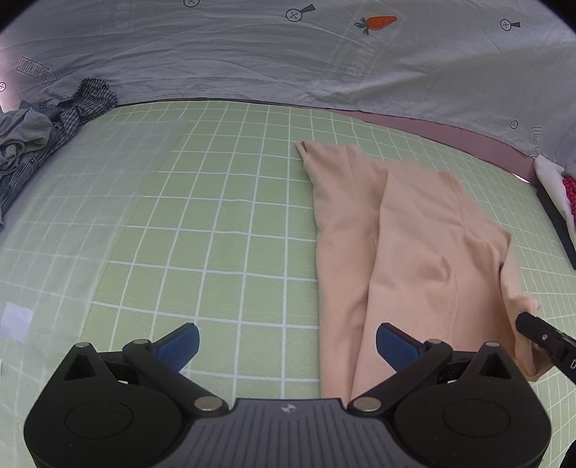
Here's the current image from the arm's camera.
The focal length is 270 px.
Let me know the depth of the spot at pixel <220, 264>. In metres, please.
0.252
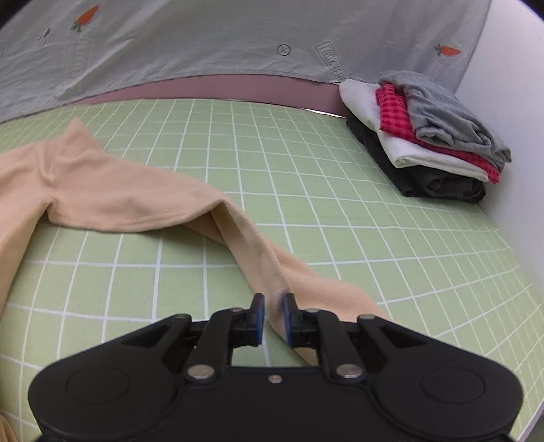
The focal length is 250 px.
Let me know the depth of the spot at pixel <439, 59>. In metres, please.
0.420
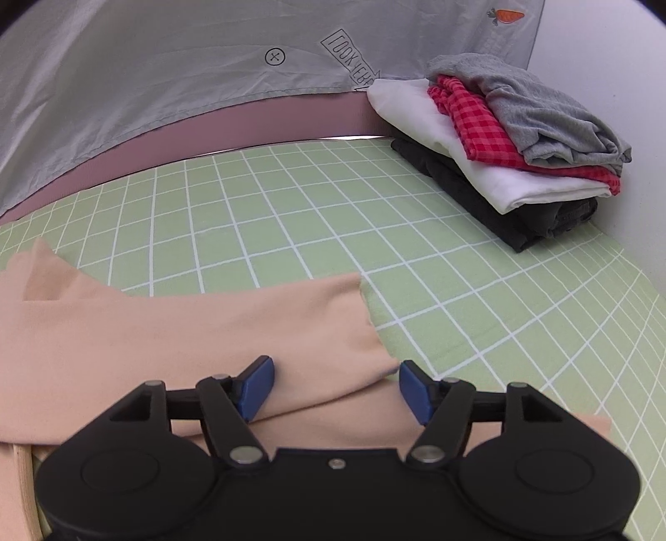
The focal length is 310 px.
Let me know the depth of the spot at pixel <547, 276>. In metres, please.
0.258
